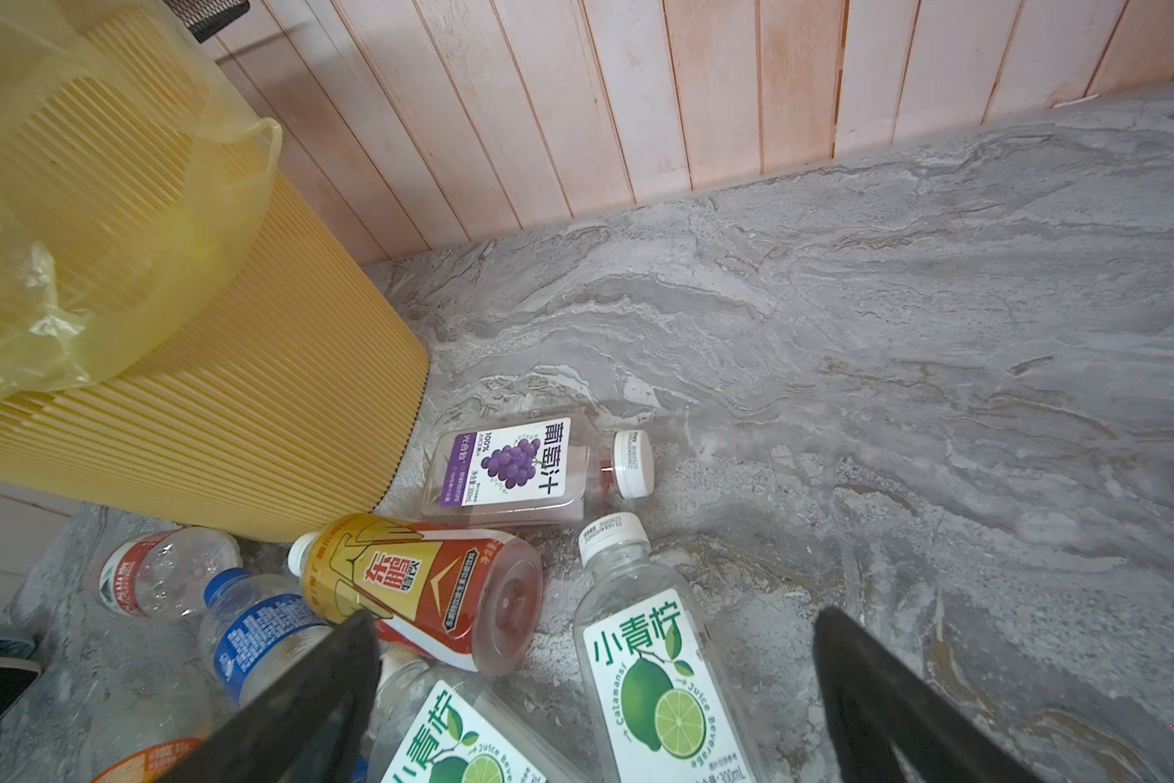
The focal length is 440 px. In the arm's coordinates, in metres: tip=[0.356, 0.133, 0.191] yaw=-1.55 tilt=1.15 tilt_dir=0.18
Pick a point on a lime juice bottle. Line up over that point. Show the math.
Lime juice bottle: at (670, 724)
Spot straight below the gripper: (694, 687)
Offset right in the picture ≈ -0.012 m
Offset up in the picture ≈ -0.012 m
Picture right, in the arm's axes = (cos(yaw), sin(yaw)) = (cos(-1.55), sin(-1.55)) = (0.021, -1.000)
Picture up, in the arm's axes = (-sin(yaw), cos(yaw)) = (1.000, 0.021)
Move = offset right × picture right + offset up × picture up = -0.012 × (0.021, -1.000) + (-0.012) × (1.000, 0.021) = (-0.012, 0.012) m
Goal = tip + move = (0.356, 0.133) + (-0.012, 0.012) = (0.344, 0.145) m
Length of the move = √((-0.012)² + 0.012²) = 0.017 m
Lined up before moving (within 0.02 m)? 0.017 < 0.02, so yes
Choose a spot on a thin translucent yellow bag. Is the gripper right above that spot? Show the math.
Thin translucent yellow bag: at (137, 154)
Spot straight below the gripper: (694, 687)
Offset right in the picture ≈ -0.199 m
Offset up in the picture ≈ 0.193 m
Picture right, in the arm's axes = (cos(yaw), sin(yaw)) = (cos(-1.55), sin(-1.55)) = (0.021, -1.000)
Picture up, in the arm's axes = (-sin(yaw), cos(yaw)) = (1.000, 0.021)
Move = offset right × picture right + offset up × picture up = -0.199 × (0.021, -1.000) + 0.193 × (1.000, 0.021) = (0.189, 0.203) m
Goal = tip + move = (0.356, 0.133) + (0.189, 0.203) = (0.545, 0.336) m
Length of the move = √(0.189² + 0.203²) = 0.277 m
Lined up (within 0.02 m)? 0.277 ≥ 0.02, so no
